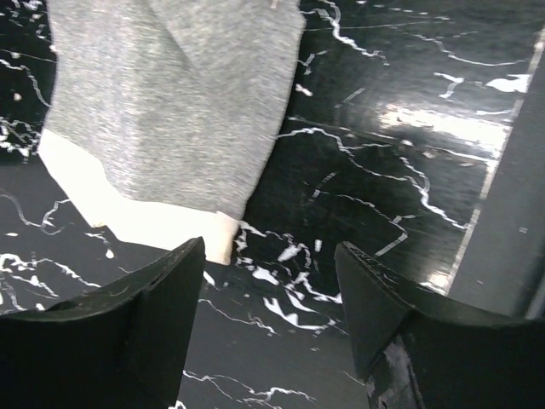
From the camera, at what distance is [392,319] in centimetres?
7.7

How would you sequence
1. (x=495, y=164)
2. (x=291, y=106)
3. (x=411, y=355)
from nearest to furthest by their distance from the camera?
1. (x=411, y=355)
2. (x=495, y=164)
3. (x=291, y=106)

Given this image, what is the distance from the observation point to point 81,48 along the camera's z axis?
176mm

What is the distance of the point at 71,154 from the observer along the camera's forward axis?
0.651 feet

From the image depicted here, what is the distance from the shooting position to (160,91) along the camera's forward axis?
0.158 m

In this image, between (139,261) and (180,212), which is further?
(139,261)

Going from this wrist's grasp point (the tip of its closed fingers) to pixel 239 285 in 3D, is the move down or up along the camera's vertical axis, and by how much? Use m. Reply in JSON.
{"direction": "down", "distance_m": 0.025}

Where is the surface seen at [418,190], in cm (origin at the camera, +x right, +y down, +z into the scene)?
(6.6, -0.8, 15.1)

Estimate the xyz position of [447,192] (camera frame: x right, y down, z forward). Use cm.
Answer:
(7.8, -0.7, 14.8)

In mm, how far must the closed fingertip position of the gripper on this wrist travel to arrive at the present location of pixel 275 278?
39

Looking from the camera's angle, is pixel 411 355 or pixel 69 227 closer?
pixel 411 355

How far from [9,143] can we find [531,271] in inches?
12.78

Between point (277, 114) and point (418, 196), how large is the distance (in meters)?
0.077

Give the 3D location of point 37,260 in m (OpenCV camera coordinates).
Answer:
(-0.177, 0.039, 0.245)

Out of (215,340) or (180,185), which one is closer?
(180,185)

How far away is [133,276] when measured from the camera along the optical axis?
0.322 feet

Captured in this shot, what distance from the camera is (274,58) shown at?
151mm

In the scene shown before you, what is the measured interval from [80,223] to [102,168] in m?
0.060

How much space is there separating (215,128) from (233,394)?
16.1 cm

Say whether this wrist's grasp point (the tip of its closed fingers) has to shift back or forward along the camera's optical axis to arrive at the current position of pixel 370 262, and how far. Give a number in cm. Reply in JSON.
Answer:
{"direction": "back", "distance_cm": 3.2}

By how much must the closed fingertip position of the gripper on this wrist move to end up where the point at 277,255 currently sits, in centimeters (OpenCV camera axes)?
(0.4, 0.6, 3.1)

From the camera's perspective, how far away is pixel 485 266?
0.149m

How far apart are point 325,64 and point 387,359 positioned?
0.129 metres

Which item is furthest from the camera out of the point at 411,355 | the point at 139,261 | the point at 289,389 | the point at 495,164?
the point at 139,261

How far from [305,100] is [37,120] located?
0.186m

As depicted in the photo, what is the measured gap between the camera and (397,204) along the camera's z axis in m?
0.155

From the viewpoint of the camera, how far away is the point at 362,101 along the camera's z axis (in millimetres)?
153
